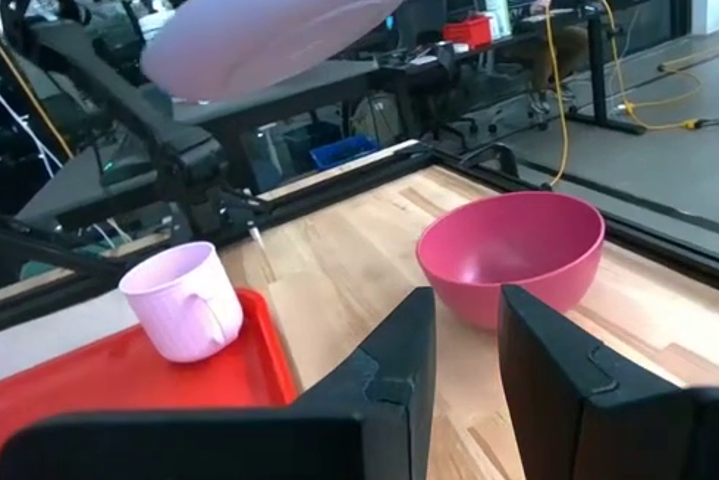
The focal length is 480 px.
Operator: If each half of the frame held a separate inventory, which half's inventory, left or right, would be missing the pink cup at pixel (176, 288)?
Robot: Right
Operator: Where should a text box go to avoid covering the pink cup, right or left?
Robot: Right
